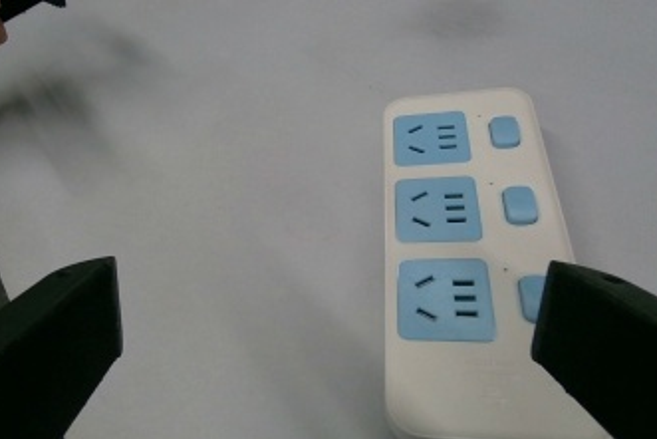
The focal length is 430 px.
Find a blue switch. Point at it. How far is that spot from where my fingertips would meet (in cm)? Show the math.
Where the fingertips would meet: at (315, 263), depth: about 11.2 cm
Blue switch: at (519, 205), depth: about 17.5 cm
Forward = object depth - fingertip depth = 17.5 - 11.2 = 6.3 cm
Right of the fingertips: about 8.8 cm
Down from the fingertips: about -2.0 cm
Distance = sqrt(forward^2 + right^2 + down^2) = sqrt(6.3^2 + 8.8^2 + (-2.0)^2) = 11.0 cm
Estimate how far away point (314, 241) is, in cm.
22.8
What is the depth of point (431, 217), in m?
0.18
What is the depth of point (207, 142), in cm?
29.2
